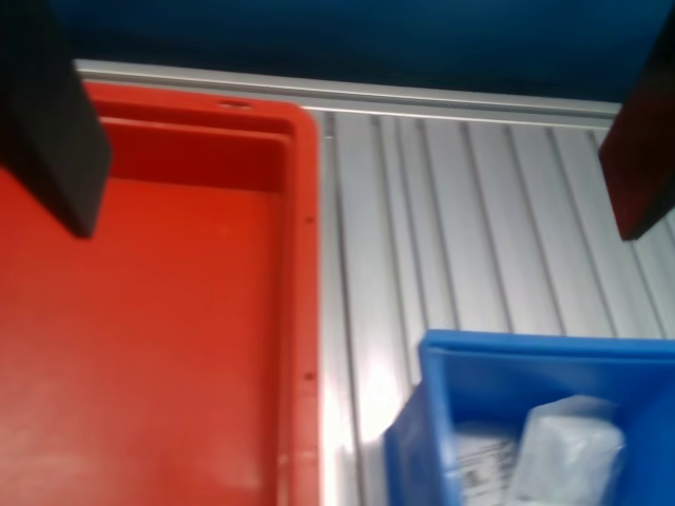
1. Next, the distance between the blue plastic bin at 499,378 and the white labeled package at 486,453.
6.5 cm.
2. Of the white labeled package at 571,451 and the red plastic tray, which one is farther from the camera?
The red plastic tray.
